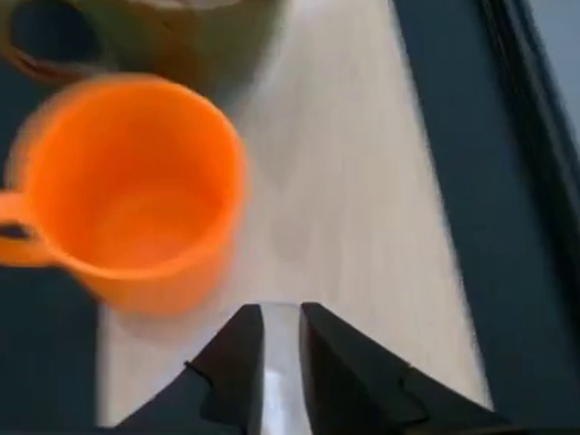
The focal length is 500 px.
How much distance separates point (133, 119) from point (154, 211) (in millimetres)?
71

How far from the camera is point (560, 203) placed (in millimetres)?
360

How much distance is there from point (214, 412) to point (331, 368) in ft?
0.087

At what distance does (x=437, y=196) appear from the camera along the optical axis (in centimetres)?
31.2

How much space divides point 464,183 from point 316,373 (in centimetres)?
30.2

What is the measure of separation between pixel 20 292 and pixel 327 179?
0.200m

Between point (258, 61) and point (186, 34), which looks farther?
point (258, 61)

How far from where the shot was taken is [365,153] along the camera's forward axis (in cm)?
31.4

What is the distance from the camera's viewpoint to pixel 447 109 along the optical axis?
0.384 meters

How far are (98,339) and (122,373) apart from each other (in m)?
0.045

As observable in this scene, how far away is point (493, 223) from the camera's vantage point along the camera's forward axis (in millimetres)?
355

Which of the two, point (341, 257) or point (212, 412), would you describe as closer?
point (212, 412)

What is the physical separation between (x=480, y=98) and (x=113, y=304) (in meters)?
0.305

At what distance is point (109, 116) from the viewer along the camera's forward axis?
206 millimetres

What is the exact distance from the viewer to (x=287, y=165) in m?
0.305

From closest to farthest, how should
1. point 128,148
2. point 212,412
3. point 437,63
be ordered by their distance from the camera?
point 212,412 → point 128,148 → point 437,63

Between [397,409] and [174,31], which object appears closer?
[397,409]

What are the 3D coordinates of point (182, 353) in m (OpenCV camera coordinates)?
(-0.057, 0.072, 0.255)

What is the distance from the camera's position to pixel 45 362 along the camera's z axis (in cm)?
27.4

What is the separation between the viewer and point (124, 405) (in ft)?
0.790

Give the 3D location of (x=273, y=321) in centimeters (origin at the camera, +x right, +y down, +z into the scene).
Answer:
(-0.9, 5.7, 27.0)

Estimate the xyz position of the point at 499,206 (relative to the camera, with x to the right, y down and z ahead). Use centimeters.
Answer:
(14.4, -0.7, 36.1)

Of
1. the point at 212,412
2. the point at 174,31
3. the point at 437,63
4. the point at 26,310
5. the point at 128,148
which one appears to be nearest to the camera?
the point at 212,412
